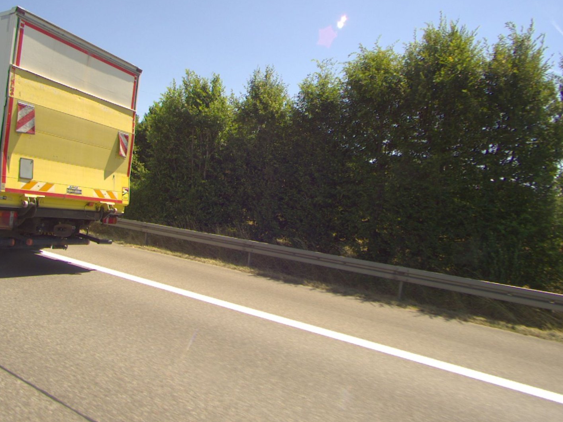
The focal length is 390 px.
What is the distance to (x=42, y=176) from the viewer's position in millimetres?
4991

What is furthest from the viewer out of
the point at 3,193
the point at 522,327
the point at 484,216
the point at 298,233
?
the point at 298,233

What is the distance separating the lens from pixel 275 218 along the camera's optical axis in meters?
14.7

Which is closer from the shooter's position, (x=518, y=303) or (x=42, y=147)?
(x=42, y=147)

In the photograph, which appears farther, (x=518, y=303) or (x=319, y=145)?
(x=319, y=145)

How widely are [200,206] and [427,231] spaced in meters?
7.81

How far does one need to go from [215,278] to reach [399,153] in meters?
6.05

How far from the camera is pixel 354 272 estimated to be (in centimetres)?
948

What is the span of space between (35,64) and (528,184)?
11.6 metres

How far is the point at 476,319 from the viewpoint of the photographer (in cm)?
829

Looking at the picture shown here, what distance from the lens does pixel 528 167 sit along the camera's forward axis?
10340 millimetres

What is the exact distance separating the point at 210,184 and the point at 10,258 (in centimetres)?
802

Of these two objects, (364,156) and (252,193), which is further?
(252,193)

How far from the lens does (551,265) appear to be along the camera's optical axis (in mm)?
10260

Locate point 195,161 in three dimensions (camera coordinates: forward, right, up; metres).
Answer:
(15.66, -3.52, 1.93)

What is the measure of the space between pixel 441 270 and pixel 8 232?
9842 mm

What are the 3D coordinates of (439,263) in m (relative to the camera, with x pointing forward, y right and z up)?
(10.74, 4.09, -1.34)

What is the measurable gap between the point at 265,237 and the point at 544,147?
8178 mm

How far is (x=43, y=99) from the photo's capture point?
16.5 feet

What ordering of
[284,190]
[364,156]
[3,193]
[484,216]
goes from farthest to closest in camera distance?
[284,190]
[364,156]
[484,216]
[3,193]

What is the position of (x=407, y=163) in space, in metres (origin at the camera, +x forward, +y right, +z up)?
(13.06, 4.01, 1.46)

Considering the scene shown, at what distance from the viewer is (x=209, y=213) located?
1466cm

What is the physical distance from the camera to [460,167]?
11.1 m
